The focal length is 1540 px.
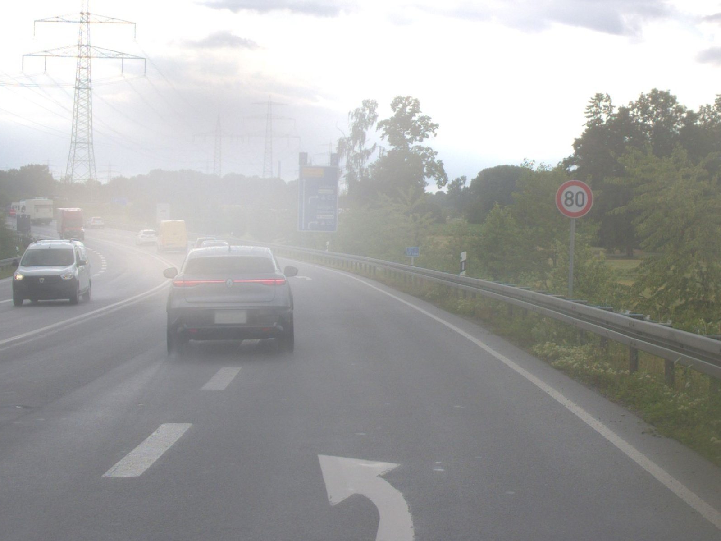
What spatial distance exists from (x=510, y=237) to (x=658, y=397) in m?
58.6

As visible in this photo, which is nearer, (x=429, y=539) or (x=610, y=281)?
(x=429, y=539)

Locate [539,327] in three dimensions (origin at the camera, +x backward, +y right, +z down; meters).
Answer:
(-24.97, 2.89, 0.92)

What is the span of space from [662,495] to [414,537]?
207cm

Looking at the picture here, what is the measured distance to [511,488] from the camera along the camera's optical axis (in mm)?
9575

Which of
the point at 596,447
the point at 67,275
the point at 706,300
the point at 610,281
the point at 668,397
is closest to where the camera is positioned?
the point at 596,447

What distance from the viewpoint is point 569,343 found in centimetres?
2249

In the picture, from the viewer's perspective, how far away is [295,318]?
20.2 meters

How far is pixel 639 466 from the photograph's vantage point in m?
10.4

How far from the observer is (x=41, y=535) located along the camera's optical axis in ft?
26.2

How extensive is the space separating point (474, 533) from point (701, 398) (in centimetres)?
572

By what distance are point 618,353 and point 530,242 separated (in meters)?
46.2

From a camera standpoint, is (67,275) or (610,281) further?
(610,281)

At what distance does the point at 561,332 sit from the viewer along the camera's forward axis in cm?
2287

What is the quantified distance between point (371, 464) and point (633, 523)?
8.77ft

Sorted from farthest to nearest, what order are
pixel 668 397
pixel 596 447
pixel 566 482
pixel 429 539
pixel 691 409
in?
pixel 668 397, pixel 691 409, pixel 596 447, pixel 566 482, pixel 429 539

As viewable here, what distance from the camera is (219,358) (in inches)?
797

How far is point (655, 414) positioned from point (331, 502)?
5256 mm

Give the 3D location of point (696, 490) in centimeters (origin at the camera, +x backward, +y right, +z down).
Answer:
(-954, 208, 135)

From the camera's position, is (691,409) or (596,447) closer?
(596,447)

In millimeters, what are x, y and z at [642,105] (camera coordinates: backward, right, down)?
(-24126, 4421, -2559)

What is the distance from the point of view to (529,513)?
8677mm

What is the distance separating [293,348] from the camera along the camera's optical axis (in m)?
20.2
